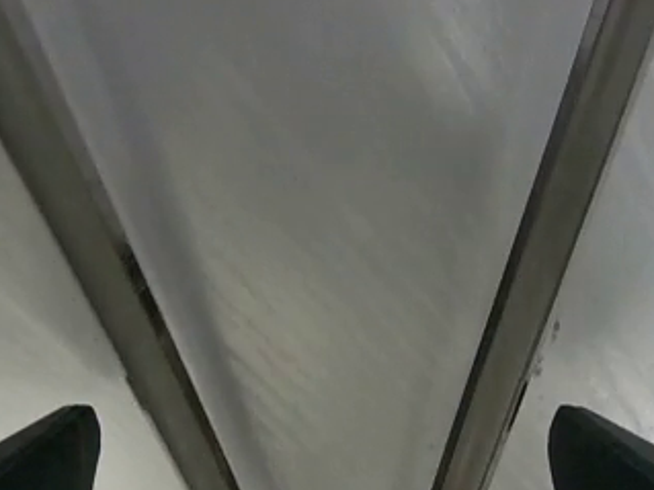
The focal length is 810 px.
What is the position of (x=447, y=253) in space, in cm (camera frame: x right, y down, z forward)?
(2.2, 0.2, 14.6)

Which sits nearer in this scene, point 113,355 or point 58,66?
point 58,66

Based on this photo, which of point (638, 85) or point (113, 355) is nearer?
point (638, 85)

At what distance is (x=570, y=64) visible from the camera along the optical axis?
13.1 centimetres

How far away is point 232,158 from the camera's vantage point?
13.5 cm

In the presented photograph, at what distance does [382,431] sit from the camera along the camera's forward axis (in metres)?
0.17

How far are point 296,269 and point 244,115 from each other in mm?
30

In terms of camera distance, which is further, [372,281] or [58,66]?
[372,281]

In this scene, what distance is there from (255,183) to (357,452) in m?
0.06

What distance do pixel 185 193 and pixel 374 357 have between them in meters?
0.05

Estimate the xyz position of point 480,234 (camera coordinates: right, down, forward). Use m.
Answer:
(0.027, -0.002, 0.144)

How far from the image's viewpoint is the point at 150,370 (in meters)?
0.15

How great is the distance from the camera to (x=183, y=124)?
132 millimetres

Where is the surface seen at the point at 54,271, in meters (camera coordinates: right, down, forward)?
(-0.049, 0.005, 0.144)

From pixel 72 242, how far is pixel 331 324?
0.05m

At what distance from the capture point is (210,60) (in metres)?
0.13

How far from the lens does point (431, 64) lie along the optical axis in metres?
0.13

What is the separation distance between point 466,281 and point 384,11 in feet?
0.17

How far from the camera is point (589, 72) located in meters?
0.13

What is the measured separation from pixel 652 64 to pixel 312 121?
5.5cm

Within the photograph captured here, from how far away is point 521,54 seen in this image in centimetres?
13.0
